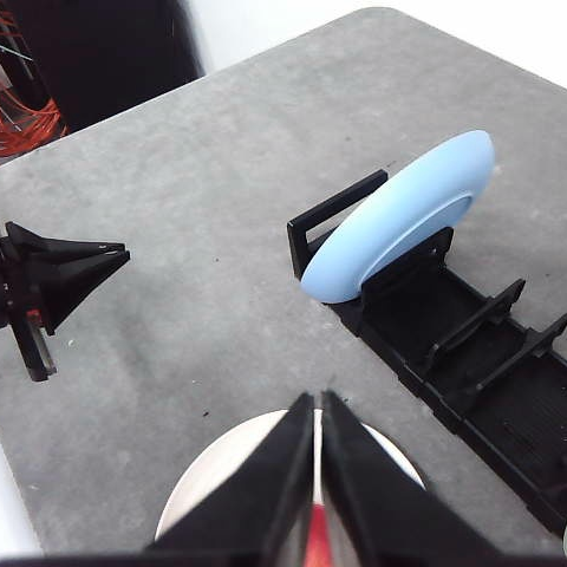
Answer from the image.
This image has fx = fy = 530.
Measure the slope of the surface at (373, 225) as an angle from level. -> Approx. 85 deg
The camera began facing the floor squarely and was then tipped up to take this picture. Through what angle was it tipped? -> Approx. 40 deg
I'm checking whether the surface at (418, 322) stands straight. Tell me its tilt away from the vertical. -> Approx. 89 deg
